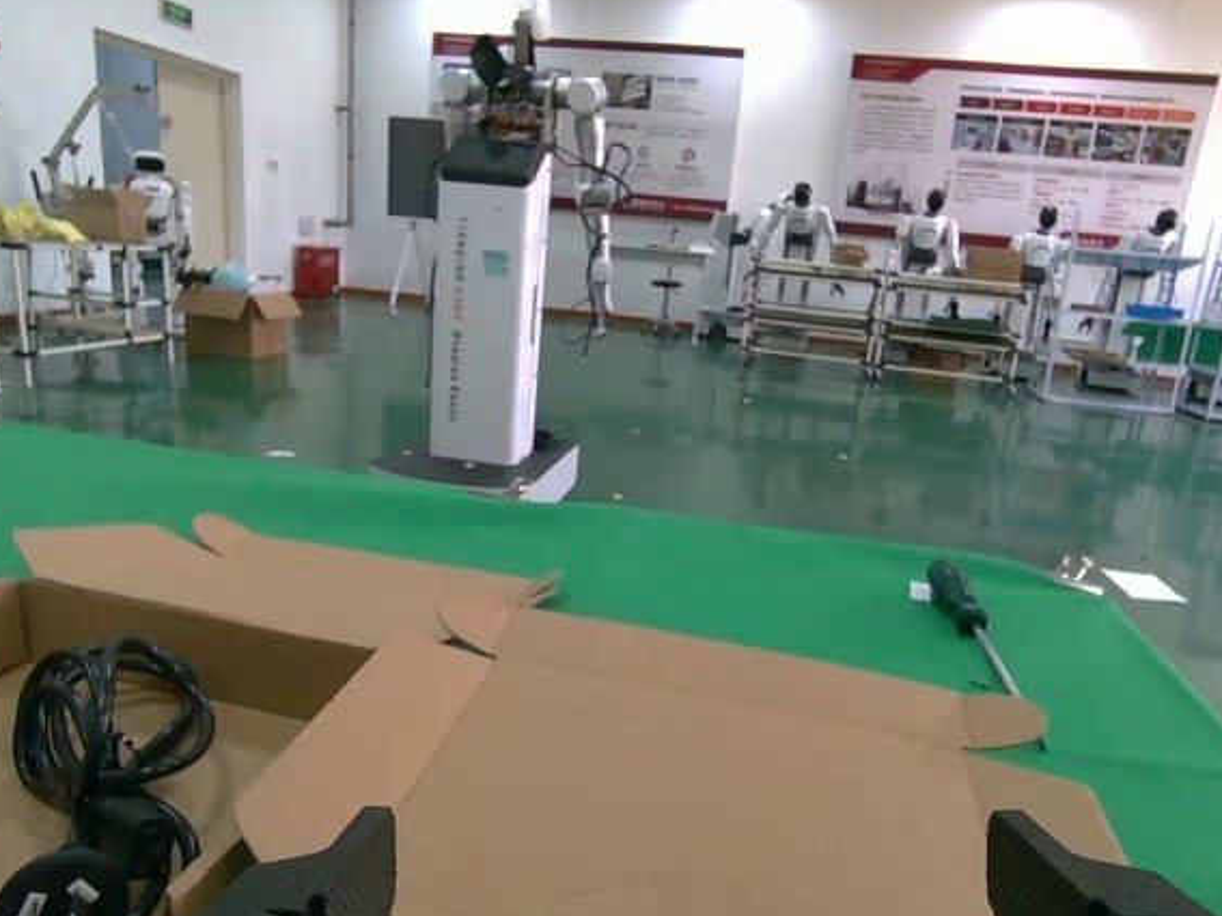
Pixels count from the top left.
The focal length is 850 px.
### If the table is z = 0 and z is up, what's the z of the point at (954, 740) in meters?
0.052

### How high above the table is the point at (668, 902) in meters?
0.047

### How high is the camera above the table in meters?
0.271

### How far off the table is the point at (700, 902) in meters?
0.047

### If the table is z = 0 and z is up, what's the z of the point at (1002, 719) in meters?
0.052

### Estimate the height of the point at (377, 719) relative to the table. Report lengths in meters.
0.062

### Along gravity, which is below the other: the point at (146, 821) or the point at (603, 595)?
point at (603, 595)

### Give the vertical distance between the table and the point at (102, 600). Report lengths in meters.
0.045

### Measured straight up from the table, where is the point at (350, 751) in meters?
0.061

